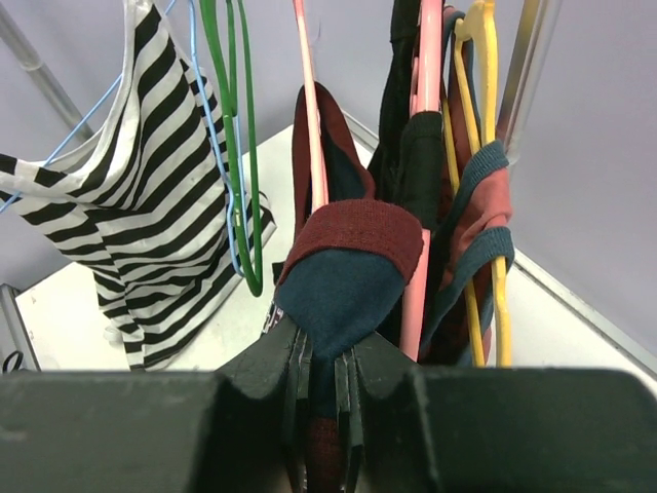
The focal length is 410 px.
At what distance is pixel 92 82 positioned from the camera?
604 millimetres

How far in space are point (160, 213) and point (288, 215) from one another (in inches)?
9.19

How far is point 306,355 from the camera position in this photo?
0.088 m

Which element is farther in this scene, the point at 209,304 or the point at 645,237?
the point at 209,304

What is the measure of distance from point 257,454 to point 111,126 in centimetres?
54.0

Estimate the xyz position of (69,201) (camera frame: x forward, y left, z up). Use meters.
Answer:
(0.467, 0.300, 0.050)

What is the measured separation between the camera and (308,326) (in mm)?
102

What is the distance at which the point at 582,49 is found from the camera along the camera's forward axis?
1.417 feet

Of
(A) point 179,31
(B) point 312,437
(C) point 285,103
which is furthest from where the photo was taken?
(C) point 285,103

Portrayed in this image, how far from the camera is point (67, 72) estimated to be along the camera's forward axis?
22.67 inches

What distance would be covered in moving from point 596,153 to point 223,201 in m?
0.517

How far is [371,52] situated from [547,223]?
42.0cm

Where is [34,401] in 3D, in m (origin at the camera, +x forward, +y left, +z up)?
(0.032, 0.023, -0.012)

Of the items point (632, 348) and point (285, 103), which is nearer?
point (632, 348)

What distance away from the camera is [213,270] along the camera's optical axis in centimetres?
68.4

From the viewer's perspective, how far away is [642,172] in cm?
45.3

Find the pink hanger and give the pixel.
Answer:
(309, 90)

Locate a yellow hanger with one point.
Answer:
(489,98)

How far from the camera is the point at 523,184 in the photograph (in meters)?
0.607
